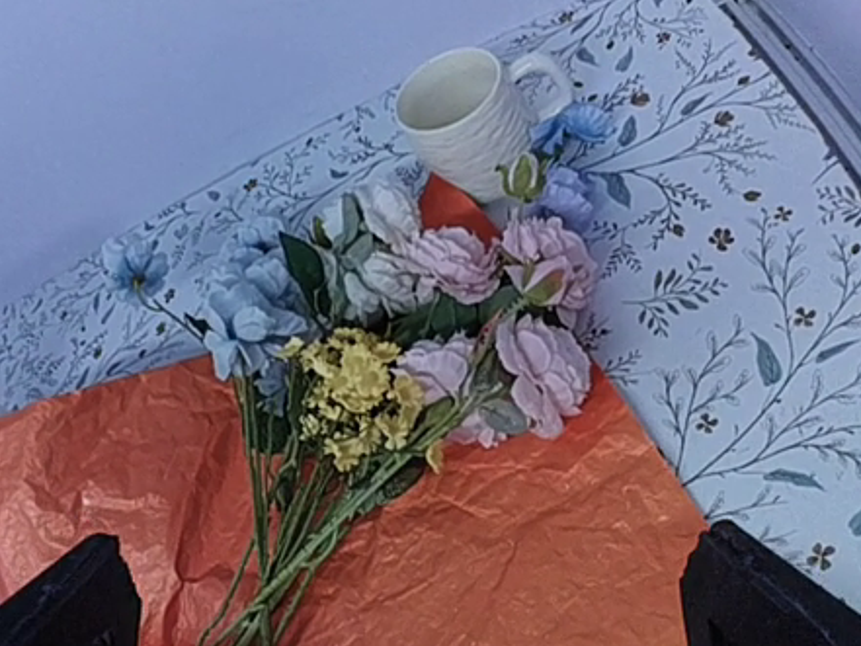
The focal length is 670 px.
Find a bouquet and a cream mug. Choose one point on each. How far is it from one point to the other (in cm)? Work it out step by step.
Bouquet: pixel (379, 340), depth: about 42.3 cm
Cream mug: pixel (461, 139), depth: about 46.6 cm
Difference in the image plane: about 14.6 cm
Depth difference = 46.6 - 42.3 = 4.3 cm
Straight-line distance = sqrt(difference in the image plane^2 + depth difference^2) = sqrt(14.6^2 + 4.3^2) = 15.2 cm
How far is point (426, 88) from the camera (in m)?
0.516
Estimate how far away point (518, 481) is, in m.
0.378
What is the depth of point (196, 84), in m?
0.645
